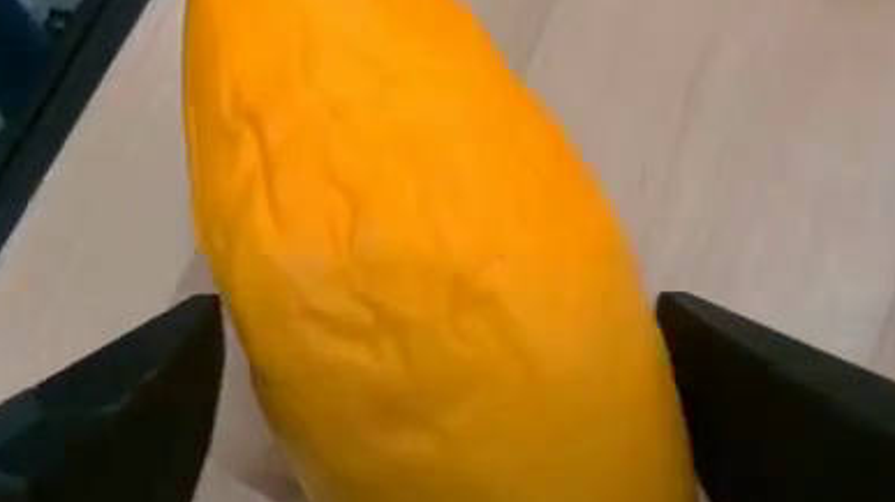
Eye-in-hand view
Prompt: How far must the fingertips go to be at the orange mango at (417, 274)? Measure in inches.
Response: around 1.3 inches

